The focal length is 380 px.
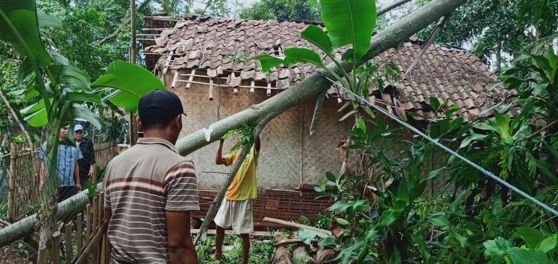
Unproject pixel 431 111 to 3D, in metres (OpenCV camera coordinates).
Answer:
(2.30, -0.31, 5.66)

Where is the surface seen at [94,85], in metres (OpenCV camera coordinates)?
(-1.33, -0.34, 2.71)

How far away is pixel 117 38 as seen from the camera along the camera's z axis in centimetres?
1250

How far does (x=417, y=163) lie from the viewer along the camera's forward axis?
2.51 meters

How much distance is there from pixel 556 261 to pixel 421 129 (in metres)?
4.80

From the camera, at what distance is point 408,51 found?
7559 millimetres

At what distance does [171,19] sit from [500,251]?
22.3ft

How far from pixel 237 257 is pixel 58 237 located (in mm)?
2989

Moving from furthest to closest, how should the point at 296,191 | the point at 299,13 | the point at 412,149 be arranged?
the point at 299,13, the point at 296,191, the point at 412,149

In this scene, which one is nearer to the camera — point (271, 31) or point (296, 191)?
point (296, 191)

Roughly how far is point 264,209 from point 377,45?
3.54m

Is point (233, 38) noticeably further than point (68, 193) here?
Yes

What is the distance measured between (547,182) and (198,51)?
4880 millimetres

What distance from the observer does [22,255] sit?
12.8 feet

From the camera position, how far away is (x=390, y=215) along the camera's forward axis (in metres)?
2.38

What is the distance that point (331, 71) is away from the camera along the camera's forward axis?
10.2ft

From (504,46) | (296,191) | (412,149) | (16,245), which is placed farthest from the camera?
(504,46)

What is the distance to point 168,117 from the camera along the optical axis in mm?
1738

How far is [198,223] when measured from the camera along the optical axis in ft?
19.3

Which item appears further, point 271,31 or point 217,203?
point 271,31

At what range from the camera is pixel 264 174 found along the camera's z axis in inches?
241

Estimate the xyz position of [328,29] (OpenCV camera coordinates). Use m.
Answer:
(0.41, -0.86, 3.15)

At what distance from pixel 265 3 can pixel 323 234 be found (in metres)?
13.1
